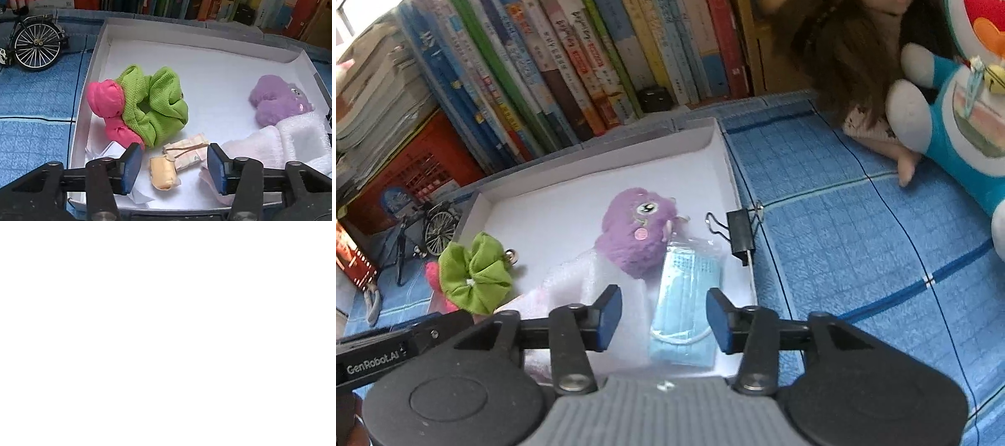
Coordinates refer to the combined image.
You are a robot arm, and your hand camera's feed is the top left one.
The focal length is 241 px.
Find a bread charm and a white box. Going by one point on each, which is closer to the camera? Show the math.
Bread charm: pixel (165, 172), depth ~ 19.5 cm
White box: pixel (202, 41), depth ~ 32.7 cm
Compare the depths: 19.5 < 32.7
Closer to the camera: bread charm
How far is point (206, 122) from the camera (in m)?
0.254
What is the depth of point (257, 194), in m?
0.071
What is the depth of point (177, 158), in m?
0.210
